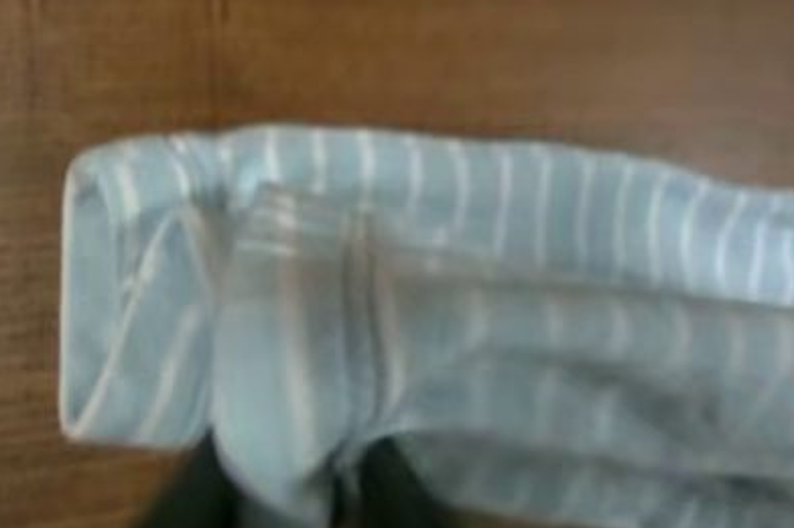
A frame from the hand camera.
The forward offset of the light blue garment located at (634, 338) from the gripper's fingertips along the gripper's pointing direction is 4.1 cm.
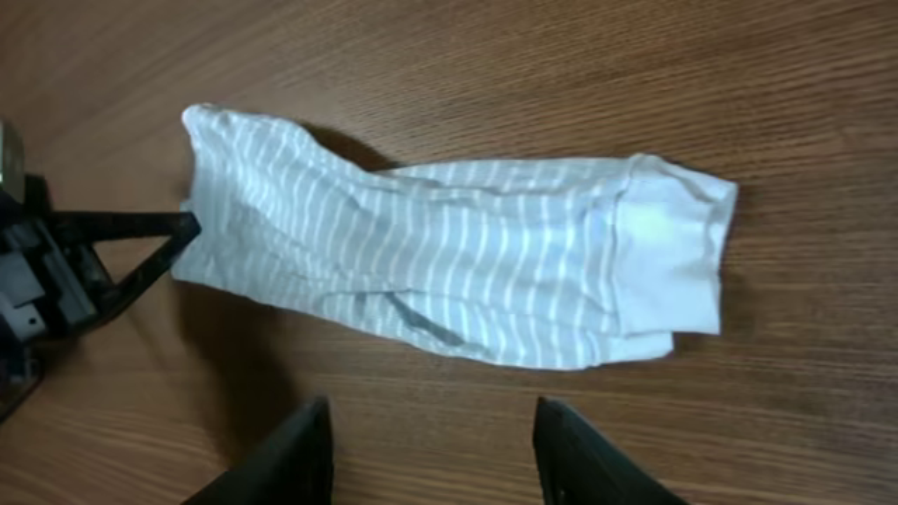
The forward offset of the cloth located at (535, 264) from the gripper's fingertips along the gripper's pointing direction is 11.1 cm.
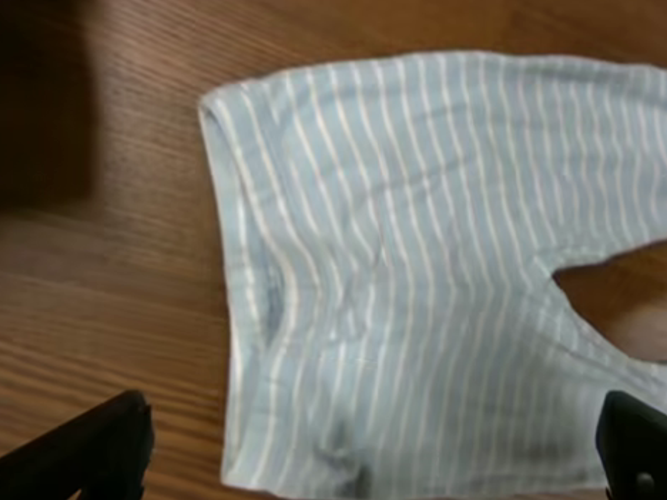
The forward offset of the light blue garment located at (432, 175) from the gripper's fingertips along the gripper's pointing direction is 14.6 cm.
